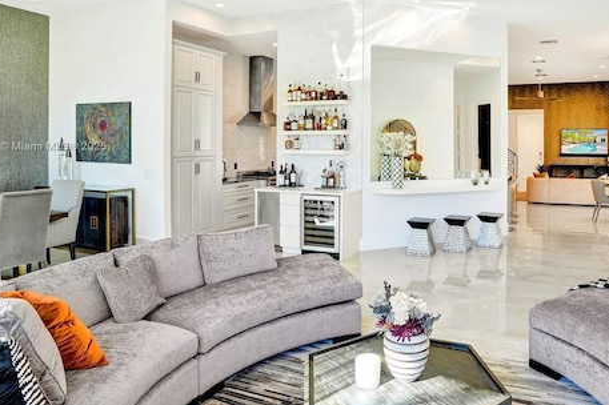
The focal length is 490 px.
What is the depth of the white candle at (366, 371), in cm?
210.5
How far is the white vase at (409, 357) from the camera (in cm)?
218.0
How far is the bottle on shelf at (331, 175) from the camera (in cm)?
641.4
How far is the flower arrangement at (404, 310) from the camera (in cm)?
222.5
